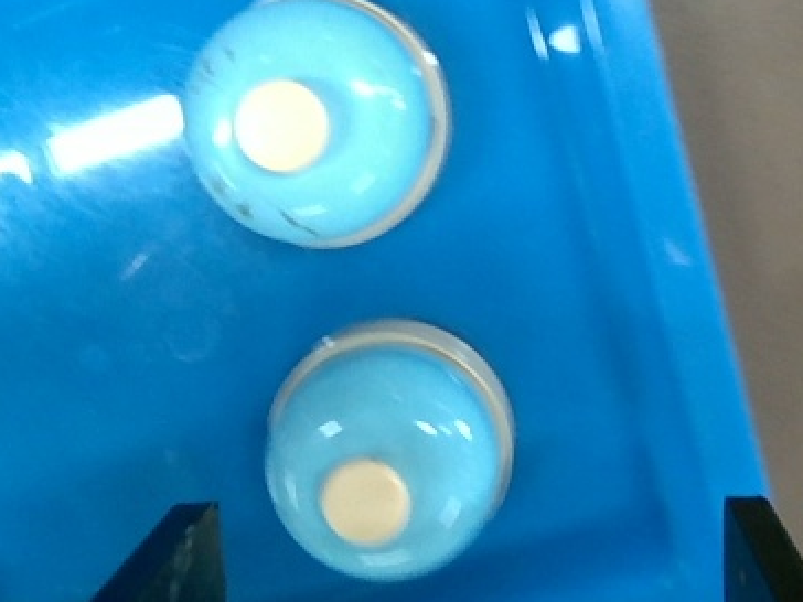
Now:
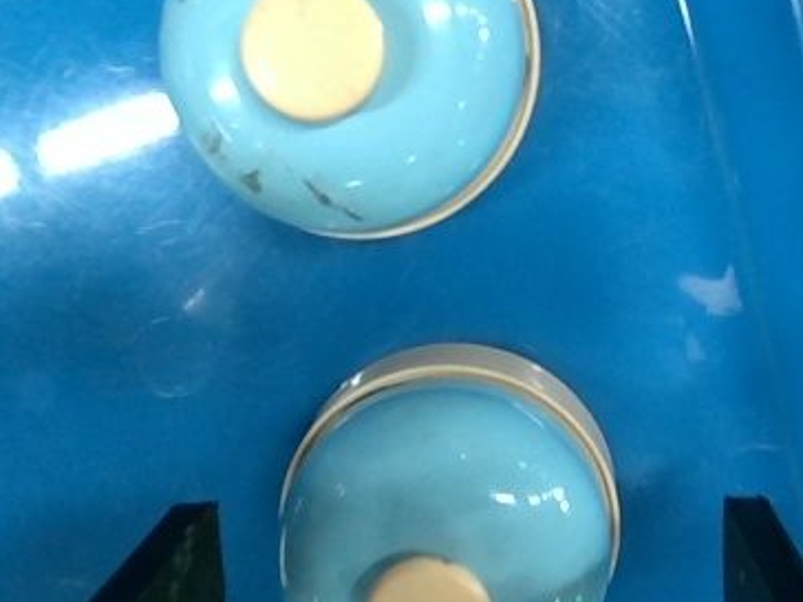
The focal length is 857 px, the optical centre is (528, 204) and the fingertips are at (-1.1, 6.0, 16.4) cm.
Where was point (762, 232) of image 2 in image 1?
[603, 242]
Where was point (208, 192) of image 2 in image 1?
[214, 212]
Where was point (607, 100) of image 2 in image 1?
[498, 141]
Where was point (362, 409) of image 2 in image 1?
[326, 366]
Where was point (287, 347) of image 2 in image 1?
[274, 323]
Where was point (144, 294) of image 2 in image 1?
[167, 283]
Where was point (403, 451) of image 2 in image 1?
[354, 394]
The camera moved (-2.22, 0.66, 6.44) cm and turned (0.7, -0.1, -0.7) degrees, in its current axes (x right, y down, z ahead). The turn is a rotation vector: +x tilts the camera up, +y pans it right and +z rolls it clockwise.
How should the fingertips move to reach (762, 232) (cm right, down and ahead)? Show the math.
Same point in image 1: (603, 242)
Lens distortion: small
Corrected for the turn = (603, 242) rotated by (-0.7, 0.1, 0.7) degrees = (604, 253)
Shift in x = 604 − 762 = -158 px
Pixels from centre = 604 − 528 = 76 px
Depth = (focal length × move right − pixels from centre × move ahead) ÷ shift = (857 × (-2.22) − 76 × 6.44) ÷ (-158) = (-1902.54 − 489.44) ÷ (-158) = -2391.98 ÷ (-158) = 15.1 cm
Right of the camera = (x − centre x) × depth ÷ focal length = (762 − 528) × 15.1 ÷ 857 = 4.1 cm
Down from the camera = (y − centre y) × depth ÷ focal length = (232 − 204) × 15.1 ÷ 857 = 0.5 cm
Offset = (right, down, depth) − fingertips = (4.1, 0.5, 15.1) − (-1.1, 6.0, 16.4) = (5.2, -5.5, -1.3) cm
Between the fingers? no
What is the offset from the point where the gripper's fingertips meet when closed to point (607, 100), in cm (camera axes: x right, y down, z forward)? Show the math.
Same point in image 1: (498, 141)
Lens distortion: small
Corrected for the turn = (498, 141) rotated by (-0.7, 0.1, 0.7) degrees = (500, 151)
Shift in x = 500 − 607 = -107 px
Pixels from centre = 500 − 528 = -28 px
Depth = (focal length × move right − pixels from centre × move ahead) ÷ shift = (857 × (-2.22) − (-28) × 6.44) ÷ (-107) = (-1902.54 − (-180.32)) ÷ (-107) = -1722.22 ÷ (-107) = 16.1 cm
Right of the camera = (x − centre x) × depth ÷ focal length = (607 − 528) × 16.1 ÷ 857 = 1.5 cm
Down from the camera = (y − centre y) × depth ÷ focal length = (100 − 204) × 16.1 ÷ 857 = -2.0 cm
Offset = (right, down, depth) − fingertips = (1.5, -2.0, 16.1) − (-1.1, 6.0, 16.4) = (2.6, -8.0, -0.3) cm
Between the fingers? no
